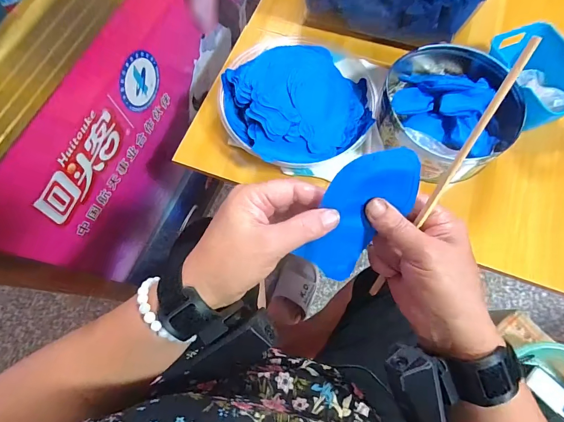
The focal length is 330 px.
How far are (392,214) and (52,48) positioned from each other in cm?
37.3

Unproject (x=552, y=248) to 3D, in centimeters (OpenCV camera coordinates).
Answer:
(36.6, 5.1, 44.4)

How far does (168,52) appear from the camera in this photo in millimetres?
631

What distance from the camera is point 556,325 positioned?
86.5 cm

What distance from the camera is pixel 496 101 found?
20.8 centimetres

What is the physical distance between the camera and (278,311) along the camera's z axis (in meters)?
0.828

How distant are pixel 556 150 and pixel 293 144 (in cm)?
39.5

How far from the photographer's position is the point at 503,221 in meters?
0.468

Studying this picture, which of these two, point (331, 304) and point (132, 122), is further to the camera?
point (331, 304)

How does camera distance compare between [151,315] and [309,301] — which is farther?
[309,301]

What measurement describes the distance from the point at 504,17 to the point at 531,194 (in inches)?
13.15

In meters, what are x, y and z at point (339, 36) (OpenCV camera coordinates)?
(0.099, -0.303, 0.570)

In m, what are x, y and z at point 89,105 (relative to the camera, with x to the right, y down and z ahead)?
(-0.308, -0.169, 0.525)

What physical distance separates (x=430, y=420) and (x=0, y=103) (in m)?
0.460

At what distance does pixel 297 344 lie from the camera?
63.3 centimetres

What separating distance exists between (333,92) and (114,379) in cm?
44.7

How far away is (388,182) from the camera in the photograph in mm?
255

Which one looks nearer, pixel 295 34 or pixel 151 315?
pixel 151 315

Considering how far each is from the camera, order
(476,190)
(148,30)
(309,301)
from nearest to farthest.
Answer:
(476,190)
(148,30)
(309,301)

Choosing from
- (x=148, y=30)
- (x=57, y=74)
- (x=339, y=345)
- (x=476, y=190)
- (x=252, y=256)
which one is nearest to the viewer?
(x=252, y=256)

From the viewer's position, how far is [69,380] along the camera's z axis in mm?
238

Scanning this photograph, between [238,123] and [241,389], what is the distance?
0.349 metres

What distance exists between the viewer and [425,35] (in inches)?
20.44
